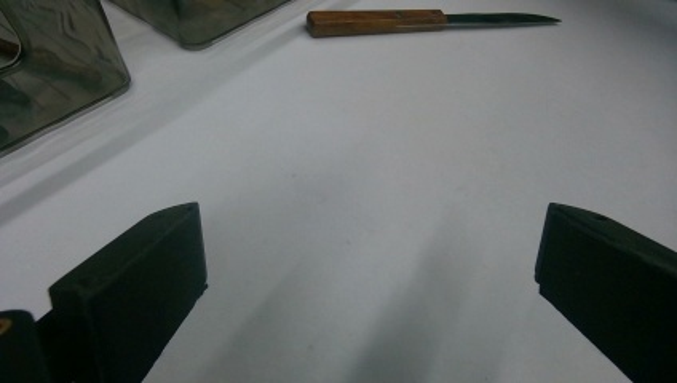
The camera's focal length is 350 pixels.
Input: Need depth of the spot at (34, 66) from the camera. (Unit: m)
Output: 0.134
Input: Can you tell how far the spot at (655, 316) is from the camera, in m?
Output: 0.060
Input: Camera-to-spot at (631, 27) range, in m?
Output: 0.292
Input: does the spot at (125, 32) sit further than 0.5 meters away from the lens
Yes or no?
Output: No.
Input: Between the spot at (75, 21) and the spot at (382, 126), what's closest to the camera?
Output: spot at (75, 21)
Input: Quick sanity check: the spot at (500, 321) more than 0.3 meters out from the camera? Yes or no?
Output: No.
Input: Distance of the spot at (125, 32) relative to the spot at (500, 321), in m?
Output: 0.243
